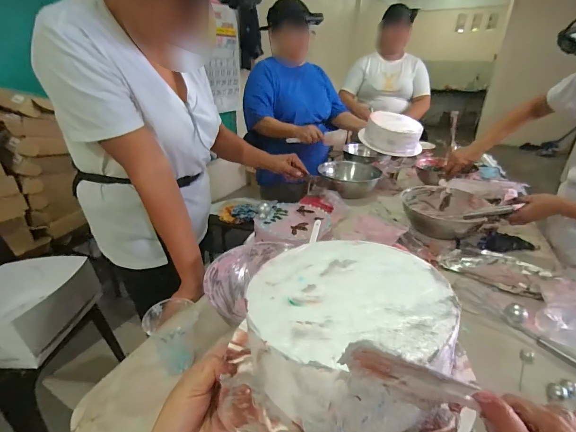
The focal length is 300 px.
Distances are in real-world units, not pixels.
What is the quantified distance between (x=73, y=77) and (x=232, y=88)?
89.42 inches

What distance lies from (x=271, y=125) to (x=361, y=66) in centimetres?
91.2

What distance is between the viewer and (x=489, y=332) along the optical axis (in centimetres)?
54.8

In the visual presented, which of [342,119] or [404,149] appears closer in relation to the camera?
[404,149]

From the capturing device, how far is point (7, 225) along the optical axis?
1.150m

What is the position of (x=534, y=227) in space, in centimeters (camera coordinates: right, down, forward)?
(72.7, 3.4, 89.6)

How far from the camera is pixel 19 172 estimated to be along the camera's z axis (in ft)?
3.836

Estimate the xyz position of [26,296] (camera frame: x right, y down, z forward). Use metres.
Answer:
(-0.966, 0.296, 1.120)

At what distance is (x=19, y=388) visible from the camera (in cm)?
85.4

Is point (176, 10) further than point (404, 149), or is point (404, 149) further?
point (404, 149)

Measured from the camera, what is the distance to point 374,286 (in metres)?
0.293

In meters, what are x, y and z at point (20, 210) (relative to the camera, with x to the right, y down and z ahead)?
(-1.050, -0.023, 1.188)

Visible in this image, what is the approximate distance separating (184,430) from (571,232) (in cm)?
91.8

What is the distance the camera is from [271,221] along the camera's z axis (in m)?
0.770

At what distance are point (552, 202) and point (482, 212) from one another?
14.2cm

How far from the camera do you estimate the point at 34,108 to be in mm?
1148

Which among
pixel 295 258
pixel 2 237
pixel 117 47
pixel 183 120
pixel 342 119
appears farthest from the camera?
pixel 342 119

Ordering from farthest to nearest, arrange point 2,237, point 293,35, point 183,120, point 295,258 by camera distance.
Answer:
1. point 293,35
2. point 2,237
3. point 183,120
4. point 295,258

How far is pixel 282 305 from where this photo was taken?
0.282 m

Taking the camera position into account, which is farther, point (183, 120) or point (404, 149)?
point (404, 149)

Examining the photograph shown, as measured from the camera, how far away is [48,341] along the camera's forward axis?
2.732 ft

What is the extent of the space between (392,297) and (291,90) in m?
1.197

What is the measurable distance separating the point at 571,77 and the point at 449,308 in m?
0.908
